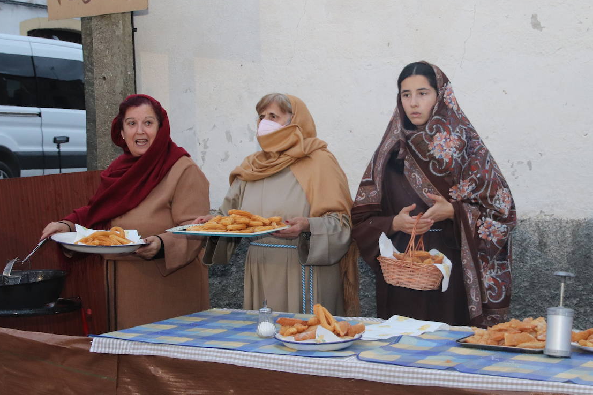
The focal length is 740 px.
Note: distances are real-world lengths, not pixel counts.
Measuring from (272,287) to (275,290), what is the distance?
2 centimetres

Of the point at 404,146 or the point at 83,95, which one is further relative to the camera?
the point at 83,95

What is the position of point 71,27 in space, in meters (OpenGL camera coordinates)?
(-4.46, 3.37, -14.56)

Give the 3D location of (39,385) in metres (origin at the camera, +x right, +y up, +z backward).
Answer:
(-1.02, -0.75, -2.90)

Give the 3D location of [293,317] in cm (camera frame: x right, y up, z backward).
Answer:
(-1, -51, -311)

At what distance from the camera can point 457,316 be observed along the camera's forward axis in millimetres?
3528

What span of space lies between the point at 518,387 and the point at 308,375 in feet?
2.18

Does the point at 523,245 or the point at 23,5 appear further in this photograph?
the point at 23,5

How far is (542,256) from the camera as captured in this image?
13.5 ft

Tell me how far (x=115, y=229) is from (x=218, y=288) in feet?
6.22

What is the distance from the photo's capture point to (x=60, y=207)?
13.7 ft

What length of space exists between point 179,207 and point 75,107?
7656mm

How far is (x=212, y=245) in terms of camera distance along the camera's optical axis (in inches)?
144

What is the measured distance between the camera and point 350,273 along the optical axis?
12.1 ft

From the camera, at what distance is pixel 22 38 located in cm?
995

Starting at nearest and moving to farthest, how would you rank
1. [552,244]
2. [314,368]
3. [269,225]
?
[314,368]
[269,225]
[552,244]

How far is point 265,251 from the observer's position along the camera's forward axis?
3714 millimetres

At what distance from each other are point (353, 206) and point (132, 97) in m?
1.25

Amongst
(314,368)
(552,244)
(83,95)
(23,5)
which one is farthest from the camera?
(23,5)

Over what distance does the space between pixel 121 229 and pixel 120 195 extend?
366 mm

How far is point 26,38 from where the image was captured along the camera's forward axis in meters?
10.0

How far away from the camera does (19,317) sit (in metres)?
3.41

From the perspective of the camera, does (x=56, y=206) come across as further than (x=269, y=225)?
Yes
